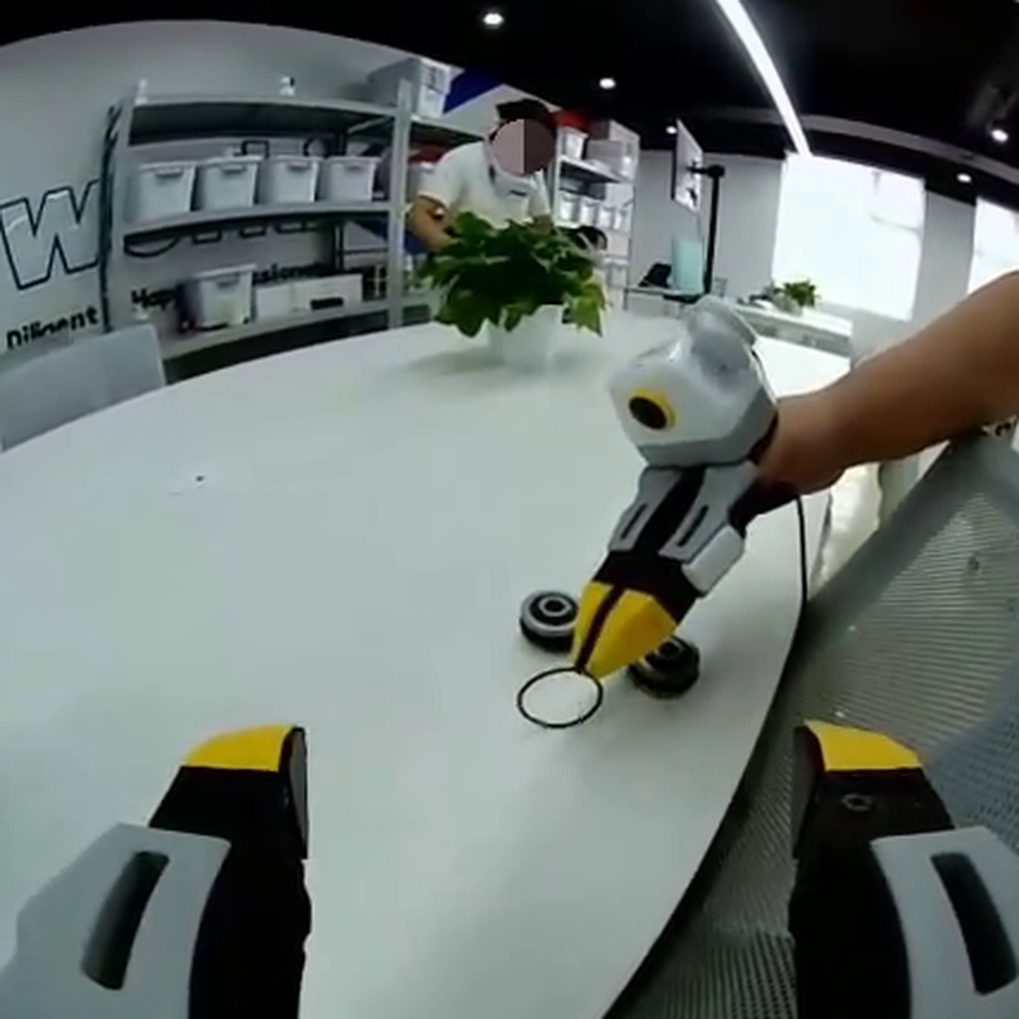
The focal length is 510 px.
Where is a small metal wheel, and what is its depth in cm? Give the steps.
Location: (546, 620)
Edge pixels: (548, 591), (548, 651)
Apparent size = 651 - 591 = 60 px
Real size ≈ 3.9 cm
Distance = focal length * real size / apparent size = 510 * 3.9 / 60 = 33.1 cm
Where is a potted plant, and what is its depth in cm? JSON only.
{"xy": [515, 279], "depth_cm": 85.2}
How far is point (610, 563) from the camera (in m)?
0.274
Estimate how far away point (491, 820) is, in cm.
20.1
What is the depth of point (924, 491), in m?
0.294
